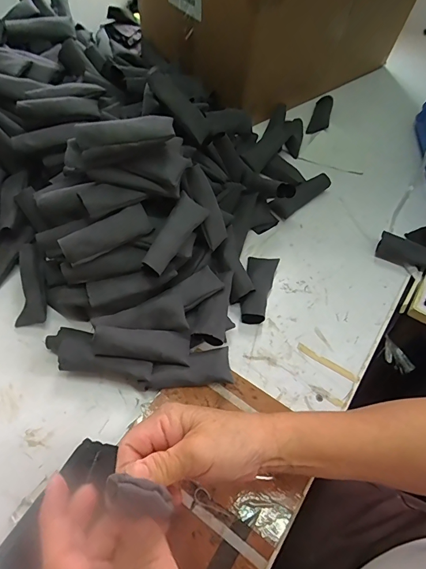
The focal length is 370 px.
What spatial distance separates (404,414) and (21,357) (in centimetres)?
41.1

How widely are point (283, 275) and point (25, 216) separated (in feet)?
1.200

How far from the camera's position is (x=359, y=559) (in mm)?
363

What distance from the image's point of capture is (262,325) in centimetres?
48.2

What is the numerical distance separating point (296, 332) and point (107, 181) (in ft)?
0.963

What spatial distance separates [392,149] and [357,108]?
0.109 meters

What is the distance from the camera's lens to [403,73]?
0.811 m

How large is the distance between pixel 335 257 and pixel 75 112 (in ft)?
1.376

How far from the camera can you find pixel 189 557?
0.332m

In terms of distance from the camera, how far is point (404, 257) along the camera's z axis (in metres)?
0.526

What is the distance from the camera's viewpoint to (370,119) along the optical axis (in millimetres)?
731

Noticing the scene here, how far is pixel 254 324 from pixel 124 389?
0.177 m

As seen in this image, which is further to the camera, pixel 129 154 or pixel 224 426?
pixel 129 154

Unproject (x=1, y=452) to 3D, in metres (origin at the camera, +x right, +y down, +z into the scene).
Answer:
(-0.221, 0.175, 0.389)

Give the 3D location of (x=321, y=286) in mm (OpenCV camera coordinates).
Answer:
(151, 3, 517)

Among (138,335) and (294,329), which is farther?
(294,329)

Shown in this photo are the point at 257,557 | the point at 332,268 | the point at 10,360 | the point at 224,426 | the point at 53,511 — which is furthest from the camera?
the point at 332,268

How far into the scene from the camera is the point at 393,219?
0.588 metres

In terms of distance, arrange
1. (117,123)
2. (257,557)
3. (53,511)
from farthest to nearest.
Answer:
(117,123) → (257,557) → (53,511)

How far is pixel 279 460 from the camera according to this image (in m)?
0.276

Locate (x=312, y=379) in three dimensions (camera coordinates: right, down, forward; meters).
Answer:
(0.117, 0.112, 0.440)

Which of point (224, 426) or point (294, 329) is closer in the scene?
point (224, 426)

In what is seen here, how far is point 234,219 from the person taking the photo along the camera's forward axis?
0.528m
